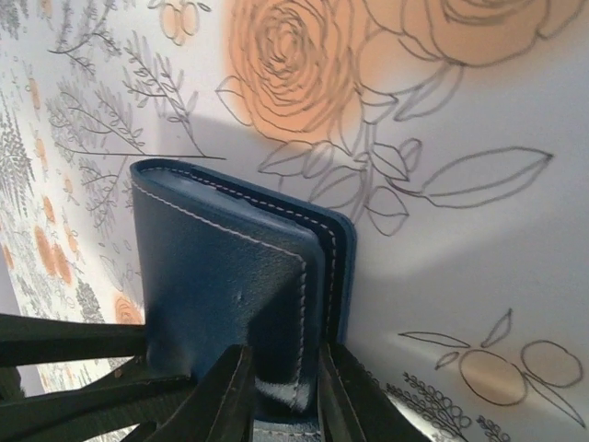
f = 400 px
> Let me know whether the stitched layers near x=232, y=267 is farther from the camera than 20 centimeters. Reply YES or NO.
NO
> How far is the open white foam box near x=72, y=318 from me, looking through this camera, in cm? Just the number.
no open white foam box in this image
